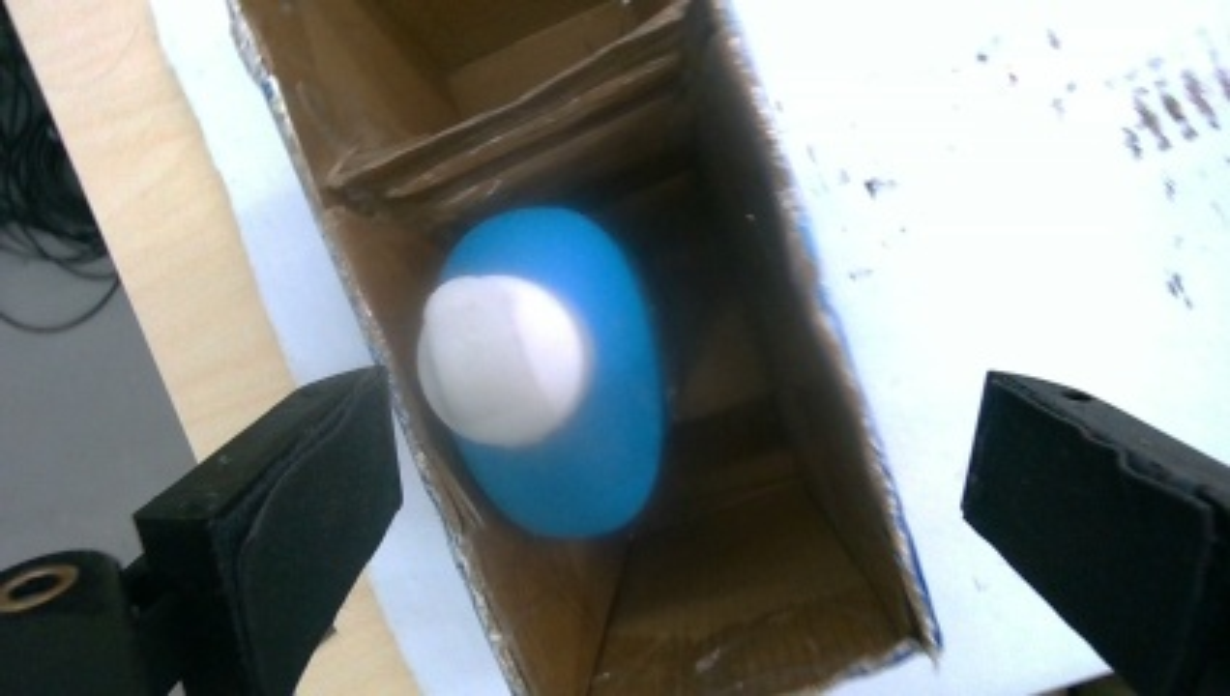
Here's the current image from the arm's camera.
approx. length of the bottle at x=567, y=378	8.1cm.
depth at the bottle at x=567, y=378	11.8cm.
